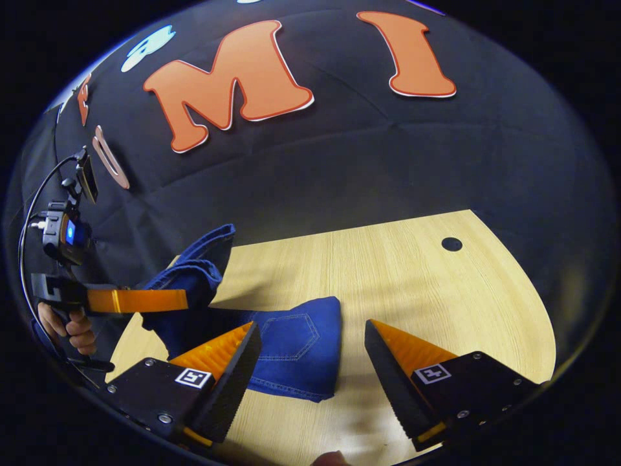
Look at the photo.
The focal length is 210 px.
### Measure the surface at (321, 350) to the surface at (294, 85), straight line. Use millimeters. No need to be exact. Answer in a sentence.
distance from the surface at (321, 350) to the surface at (294, 85) is roughly 550 mm

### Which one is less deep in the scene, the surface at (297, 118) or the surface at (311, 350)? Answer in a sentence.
The surface at (297, 118) and the surface at (311, 350) differ in depth, and the closer of them is the surface at (311, 350).

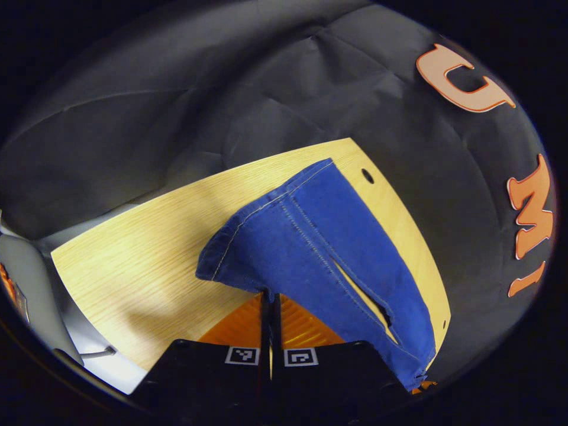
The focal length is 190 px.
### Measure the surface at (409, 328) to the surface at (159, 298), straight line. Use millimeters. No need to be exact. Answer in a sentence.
distance from the surface at (409, 328) to the surface at (159, 298) is roughly 484 mm

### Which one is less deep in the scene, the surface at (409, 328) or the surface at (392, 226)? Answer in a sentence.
The surface at (409, 328) and the surface at (392, 226) differ in depth, and the closer of them is the surface at (409, 328).

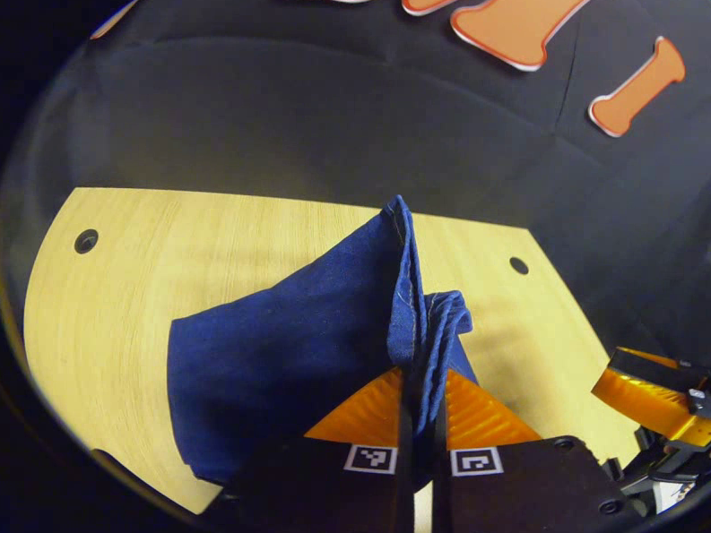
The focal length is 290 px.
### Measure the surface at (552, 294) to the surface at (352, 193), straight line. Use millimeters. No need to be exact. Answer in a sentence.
distance from the surface at (552, 294) to the surface at (352, 193) is roughly 542 mm

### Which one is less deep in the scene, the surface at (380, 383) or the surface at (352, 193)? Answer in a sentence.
The surface at (380, 383) and the surface at (352, 193) differ in depth, and the closer of them is the surface at (380, 383).

